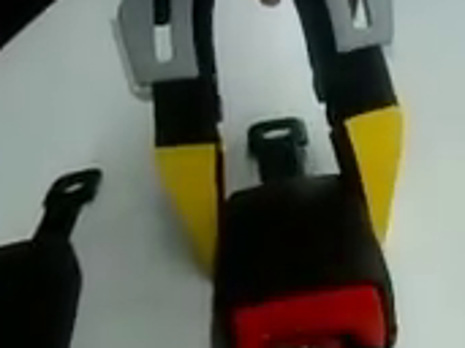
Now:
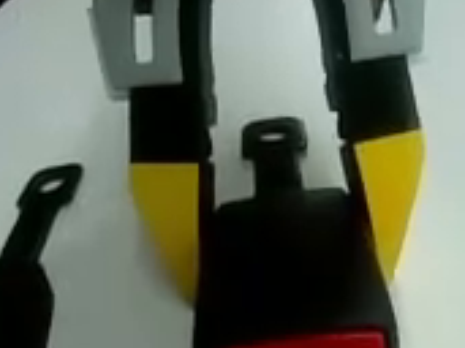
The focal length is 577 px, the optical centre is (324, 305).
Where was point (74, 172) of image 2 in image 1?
[94, 176]
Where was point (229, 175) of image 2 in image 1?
[237, 167]
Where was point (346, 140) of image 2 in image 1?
[335, 124]
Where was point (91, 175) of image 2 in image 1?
[109, 177]
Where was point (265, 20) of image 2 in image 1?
[262, 42]
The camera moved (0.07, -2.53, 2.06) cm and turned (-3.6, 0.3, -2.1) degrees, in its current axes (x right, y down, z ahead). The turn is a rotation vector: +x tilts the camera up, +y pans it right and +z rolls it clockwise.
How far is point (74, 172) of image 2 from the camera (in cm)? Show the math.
Same point in image 1: (94, 176)
Lens distortion: too large to triangulate
Estimated depth ≈ 24.3 cm
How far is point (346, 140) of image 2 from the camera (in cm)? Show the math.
Same point in image 1: (335, 124)
Lens distortion: too large to triangulate
Estimated depth ≈ 16.3 cm
